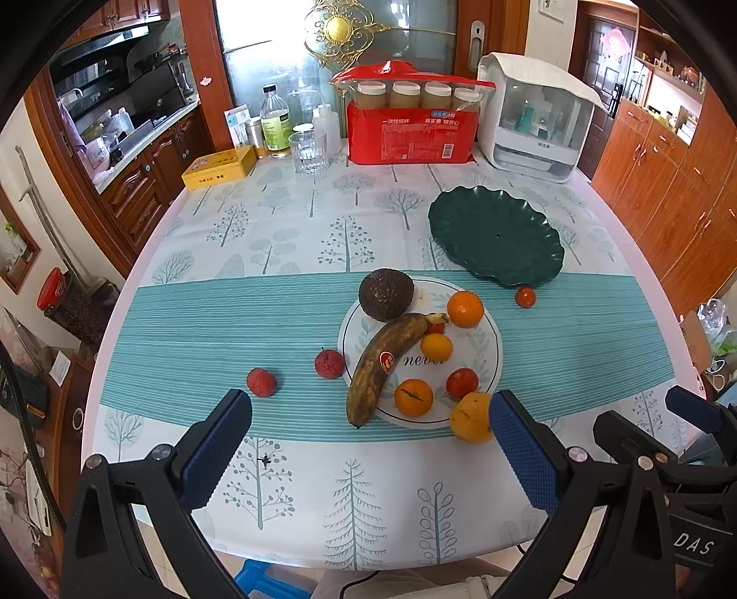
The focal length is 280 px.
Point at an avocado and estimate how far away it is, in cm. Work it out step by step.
Location: (387, 290)
Endpoints: (359, 286), (411, 303)
Span in the image = √((411 - 359)² + (303 - 286)²) = 55 px
True span ≈ 6.2 cm
Depth = focal length · true span / span in the image = 280 · 6.2 / 55 = 31.6 cm
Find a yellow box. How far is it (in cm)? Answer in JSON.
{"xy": [231, 165], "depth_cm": 54.1}
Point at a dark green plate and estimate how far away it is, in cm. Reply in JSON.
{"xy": [492, 233], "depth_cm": 42.9}
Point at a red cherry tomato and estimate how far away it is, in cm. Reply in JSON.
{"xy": [461, 381], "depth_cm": 28.2}
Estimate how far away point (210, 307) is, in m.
0.373
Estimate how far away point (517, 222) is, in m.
0.446
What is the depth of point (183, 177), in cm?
54.7
